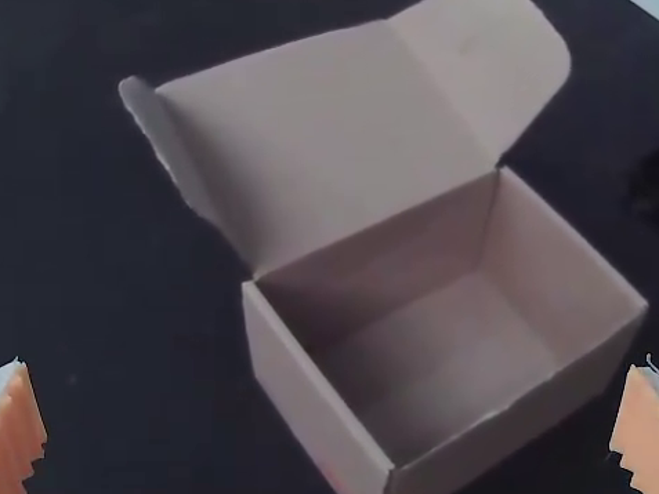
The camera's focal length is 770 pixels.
<question>Which is nearest the camera out of point <115, 174> and point <583, 457>?</question>
<answer>point <583, 457></answer>
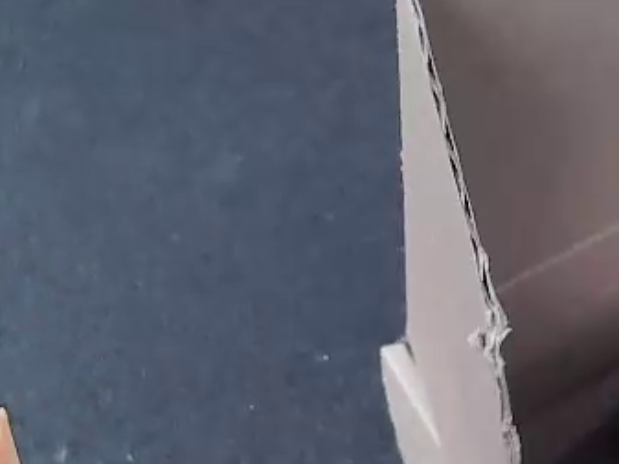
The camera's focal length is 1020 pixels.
<question>Which is nearest the camera out of point <166, 65> and point <241, 384>?</question>
<answer>point <241, 384></answer>
